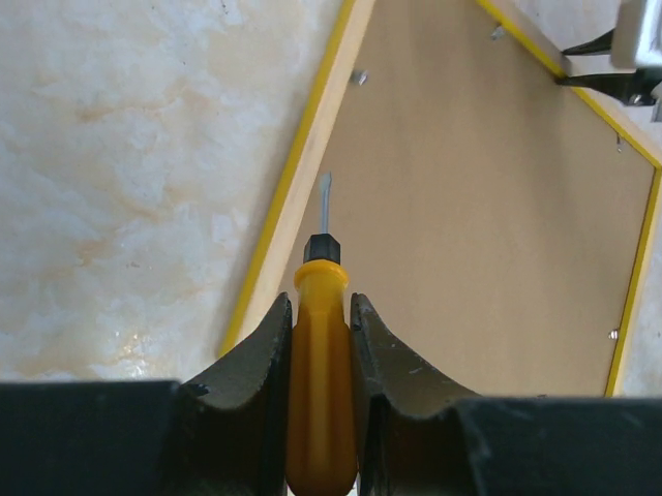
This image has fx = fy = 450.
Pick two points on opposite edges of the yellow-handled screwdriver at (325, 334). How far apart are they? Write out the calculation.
True span ≈ 1.5 cm
Edges: (293, 334), (349, 334)
Span in pixels = 349 - 293 = 56 px
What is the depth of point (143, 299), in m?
0.25
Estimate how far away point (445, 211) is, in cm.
35.0
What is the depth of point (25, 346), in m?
0.22
